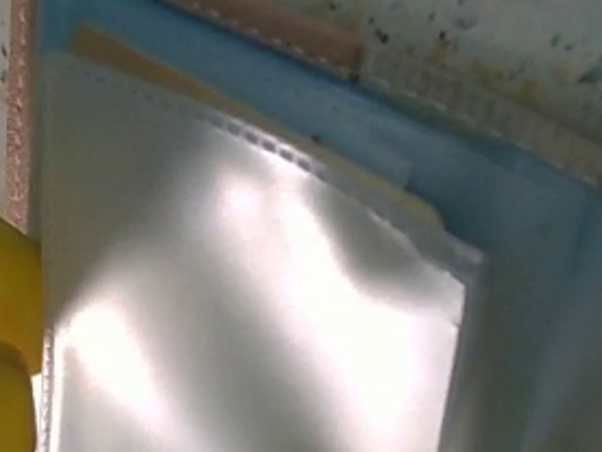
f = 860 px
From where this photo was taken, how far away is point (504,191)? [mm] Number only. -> 70
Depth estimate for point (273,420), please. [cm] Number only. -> 8.9
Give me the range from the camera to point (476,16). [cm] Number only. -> 7.5
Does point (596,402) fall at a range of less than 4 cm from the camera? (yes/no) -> no
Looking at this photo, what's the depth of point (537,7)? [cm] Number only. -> 7.1
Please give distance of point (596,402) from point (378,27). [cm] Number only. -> 3.8
